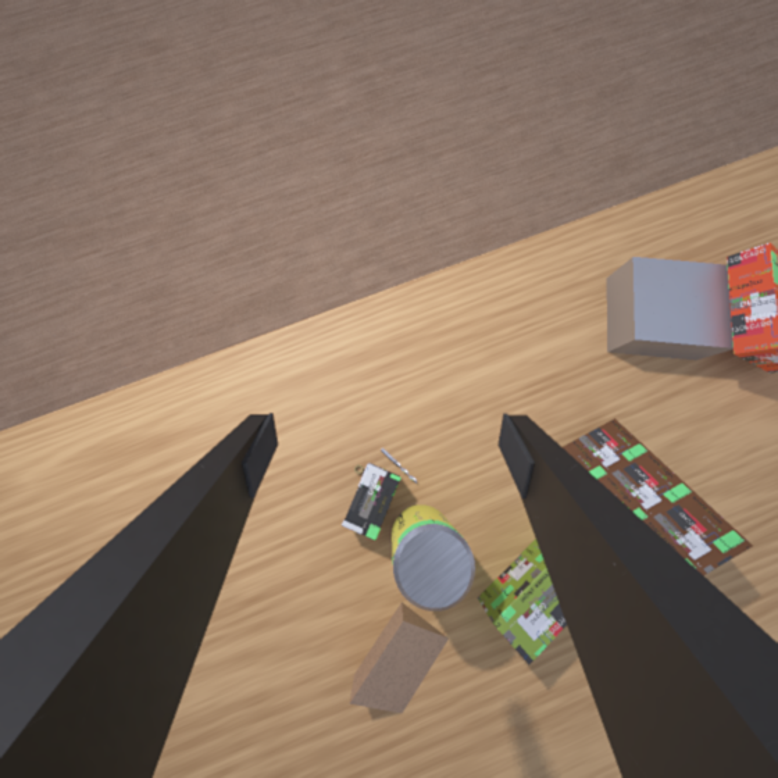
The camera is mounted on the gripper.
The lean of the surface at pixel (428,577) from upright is 90°.
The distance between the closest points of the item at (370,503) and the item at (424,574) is 14 mm.
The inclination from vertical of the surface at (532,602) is 90°.
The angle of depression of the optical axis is 80°.
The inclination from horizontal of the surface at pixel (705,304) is 0°.
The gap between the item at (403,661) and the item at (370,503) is 77 mm.
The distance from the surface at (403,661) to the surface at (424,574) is 147 mm.
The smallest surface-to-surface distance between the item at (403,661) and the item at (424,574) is 40 mm.
